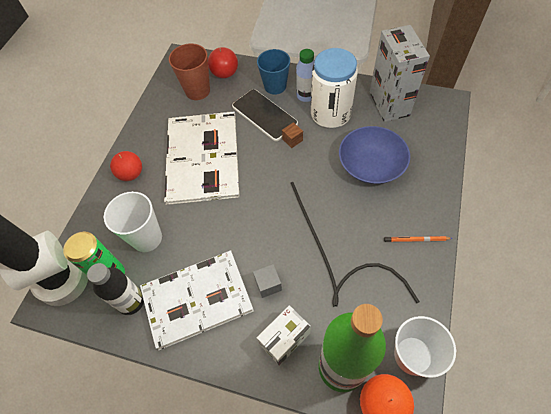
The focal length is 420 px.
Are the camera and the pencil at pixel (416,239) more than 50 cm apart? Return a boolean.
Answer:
True
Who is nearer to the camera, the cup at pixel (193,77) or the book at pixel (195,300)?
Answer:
book
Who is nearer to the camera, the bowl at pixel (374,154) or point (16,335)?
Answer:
bowl at pixel (374,154)
